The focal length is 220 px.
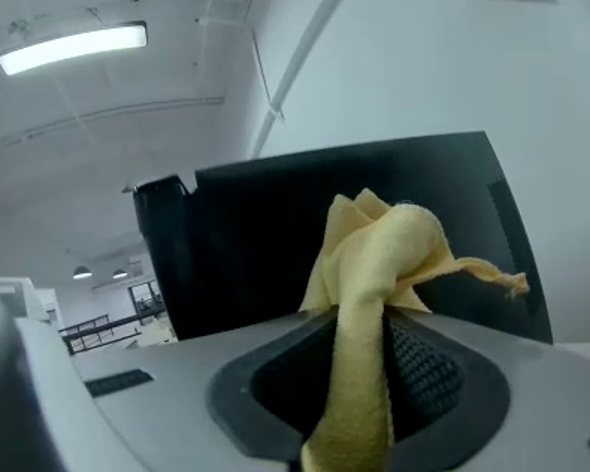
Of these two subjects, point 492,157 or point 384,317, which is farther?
point 492,157

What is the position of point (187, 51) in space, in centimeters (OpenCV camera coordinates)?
(-122.3, -176.7, 184.9)

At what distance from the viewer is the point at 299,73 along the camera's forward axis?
3.736 ft

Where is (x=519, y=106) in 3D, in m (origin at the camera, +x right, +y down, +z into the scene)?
(0.499, -0.290, 0.292)

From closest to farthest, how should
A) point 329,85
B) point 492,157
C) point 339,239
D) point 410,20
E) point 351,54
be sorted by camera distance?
point 339,239 < point 492,157 < point 410,20 < point 351,54 < point 329,85

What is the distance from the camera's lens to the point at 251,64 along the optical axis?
1.64 metres

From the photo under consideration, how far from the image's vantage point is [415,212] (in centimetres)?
10.9

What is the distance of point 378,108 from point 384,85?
0.09 meters

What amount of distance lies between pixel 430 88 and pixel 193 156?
149.88 inches

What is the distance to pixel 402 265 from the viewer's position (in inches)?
4.20

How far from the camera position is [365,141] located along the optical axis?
32.63 inches

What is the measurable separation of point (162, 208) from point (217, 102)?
3360mm

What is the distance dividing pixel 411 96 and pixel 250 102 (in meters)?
1.66

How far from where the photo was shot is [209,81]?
2.38 metres

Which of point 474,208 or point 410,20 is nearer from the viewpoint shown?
point 474,208

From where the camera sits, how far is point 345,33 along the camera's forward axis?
0.72 metres

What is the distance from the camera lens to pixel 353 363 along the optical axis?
0.329 feet

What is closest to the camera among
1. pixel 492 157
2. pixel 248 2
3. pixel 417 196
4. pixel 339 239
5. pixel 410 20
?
pixel 339 239

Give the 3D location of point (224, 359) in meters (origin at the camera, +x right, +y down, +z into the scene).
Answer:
(-0.023, 0.039, 0.071)

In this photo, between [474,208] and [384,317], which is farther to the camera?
[474,208]

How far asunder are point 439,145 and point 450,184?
0.145 ft

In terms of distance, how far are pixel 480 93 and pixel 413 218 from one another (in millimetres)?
589

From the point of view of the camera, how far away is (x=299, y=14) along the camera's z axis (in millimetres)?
887
